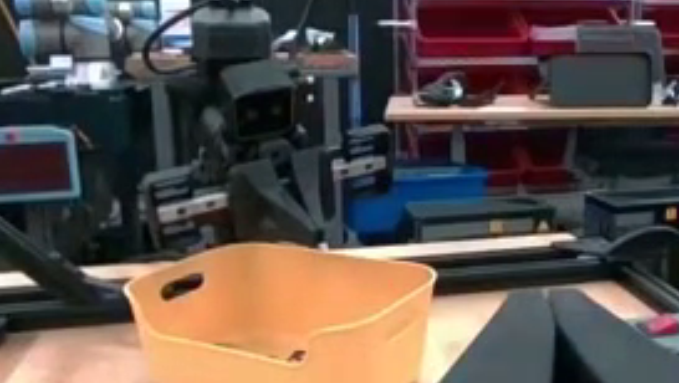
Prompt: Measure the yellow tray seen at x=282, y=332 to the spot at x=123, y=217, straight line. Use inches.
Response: approx. 88.0 inches

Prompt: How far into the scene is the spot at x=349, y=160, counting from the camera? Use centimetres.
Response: approx. 62.2 centimetres

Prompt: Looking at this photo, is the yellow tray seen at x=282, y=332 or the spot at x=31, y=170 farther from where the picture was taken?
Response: the spot at x=31, y=170

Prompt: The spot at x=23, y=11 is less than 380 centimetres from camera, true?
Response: yes

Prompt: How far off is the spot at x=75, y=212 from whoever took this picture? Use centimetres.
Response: approx. 273.1 centimetres

